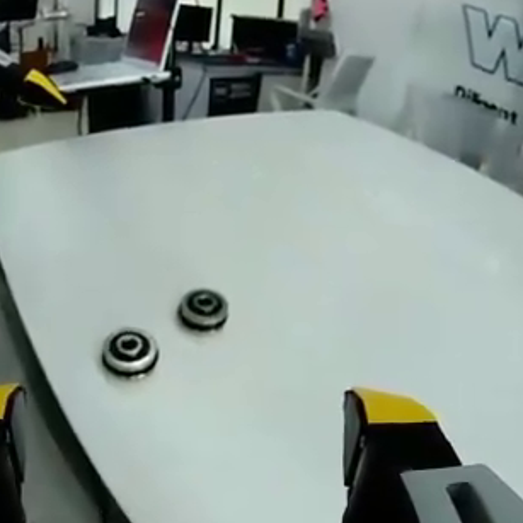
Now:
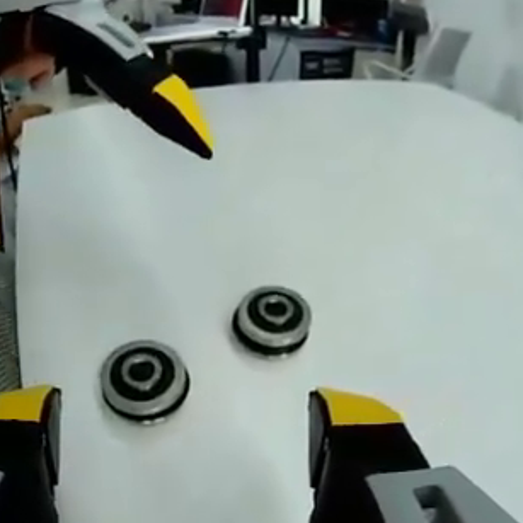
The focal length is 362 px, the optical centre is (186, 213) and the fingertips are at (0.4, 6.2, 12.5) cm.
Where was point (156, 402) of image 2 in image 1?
[140, 362]
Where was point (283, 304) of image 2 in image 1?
[210, 299]
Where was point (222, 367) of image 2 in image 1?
[175, 340]
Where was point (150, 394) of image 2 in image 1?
[136, 357]
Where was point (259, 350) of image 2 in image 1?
[196, 327]
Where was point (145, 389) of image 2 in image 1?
[133, 354]
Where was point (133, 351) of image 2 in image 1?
[122, 334]
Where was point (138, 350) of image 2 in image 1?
[125, 333]
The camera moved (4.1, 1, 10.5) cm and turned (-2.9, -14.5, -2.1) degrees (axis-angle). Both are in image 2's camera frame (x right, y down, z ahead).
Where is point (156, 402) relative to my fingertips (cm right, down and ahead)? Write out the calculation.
Same point in image 1: (140, 362)
Lens distortion: large, but it has little effect on this depth
Corrected for the turn = (140, 362) rotated by (2.9, 14.5, 2.1) degrees = (227, 341)
Shift in x = 227 − 156 = 71 px
Pixels from centre = 227 − 186 = 41 px
Depth = (focal length × move right − pixels from centre × move ahead) ÷ shift = (362 × 4.1 − 41 × 10.5) ÷ 71 = (1484.2 − 430.5) ÷ 71 = 1053.7 ÷ 71 = 14.8 cm
Right of the camera ≈ -1.3 cm
Down from the camera ≈ 8.5 cm
From the fingertips = (right, down, depth) − fingertips = (-1.3, 8.5, 14.8) − (0.4, 6.2, 12.5) = (-1.7, 2.3, 2.3) cm
Between the fingers? no
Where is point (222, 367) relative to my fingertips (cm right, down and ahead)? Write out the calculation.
Same point in image 1: (175, 340)
Lens distortion: large, but it has little effect on this depth
Corrected for the turn = (175, 340) rotated by (2.9, 14.5, 2.1) degrees = (263, 324)
Shift in y = 324 − 367 = -43 px
Pixels from centre = 324 − 213 = 111 px
Depth = (focal length × move down − pixels from centre × move ahead) ÷ shift = (362 × 1 − 111 × 10.5) ÷ (-43) = (362 − 1165.5) ÷ (-43) = -803.5 ÷ (-43) = 18.7 cm
Right of the camera ≈ 2.0 cm
Down from the camera ≈ 8.5 cm
From the fingertips = (right, down, depth) − fingertips = (2.0, 8.5, 18.7) − (0.4, 6.2, 12.5) = (1.6, 2.3, 6.2) cm
Between the fingers? no
